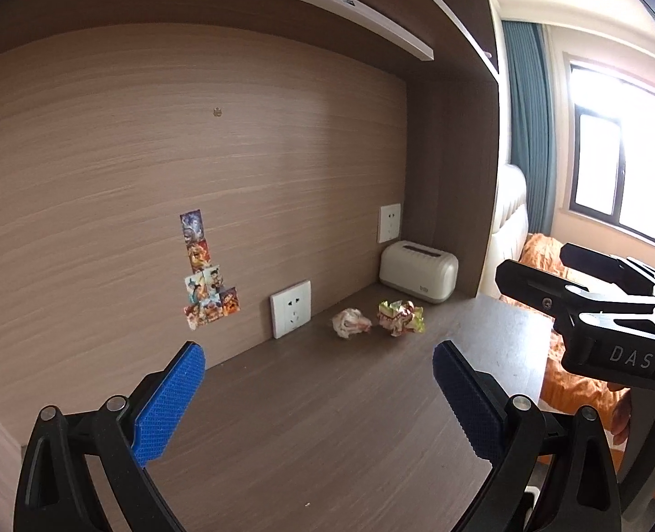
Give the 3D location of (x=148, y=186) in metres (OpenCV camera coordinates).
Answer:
(-0.203, -0.091, 0.263)

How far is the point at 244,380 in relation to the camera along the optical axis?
0.380m

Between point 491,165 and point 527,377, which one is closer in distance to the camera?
point 527,377

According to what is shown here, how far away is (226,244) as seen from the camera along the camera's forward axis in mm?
365

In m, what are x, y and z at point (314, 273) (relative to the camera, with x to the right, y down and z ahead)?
(-0.023, 0.015, 0.514)

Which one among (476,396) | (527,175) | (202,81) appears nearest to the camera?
(476,396)

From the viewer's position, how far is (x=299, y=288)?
1.580 feet

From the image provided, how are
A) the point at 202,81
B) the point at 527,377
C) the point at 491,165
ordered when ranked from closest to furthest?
1. the point at 202,81
2. the point at 527,377
3. the point at 491,165

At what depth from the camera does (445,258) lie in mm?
579

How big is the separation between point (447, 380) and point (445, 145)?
0.604 meters

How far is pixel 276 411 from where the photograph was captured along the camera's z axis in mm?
329

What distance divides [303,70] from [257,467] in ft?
1.791

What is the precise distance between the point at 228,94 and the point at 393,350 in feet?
1.511

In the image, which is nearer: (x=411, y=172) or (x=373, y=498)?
(x=373, y=498)

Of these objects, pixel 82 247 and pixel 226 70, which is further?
pixel 226 70

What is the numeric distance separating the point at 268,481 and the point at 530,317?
0.611 m

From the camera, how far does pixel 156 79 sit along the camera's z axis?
0.726 feet

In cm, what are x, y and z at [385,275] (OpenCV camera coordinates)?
(13.6, 2.3, 65.1)

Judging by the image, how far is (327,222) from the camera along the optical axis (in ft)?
1.635

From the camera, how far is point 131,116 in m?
0.220

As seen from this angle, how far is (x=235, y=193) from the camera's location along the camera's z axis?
0.353m

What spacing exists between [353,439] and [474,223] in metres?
0.507

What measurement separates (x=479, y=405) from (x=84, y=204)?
354 millimetres
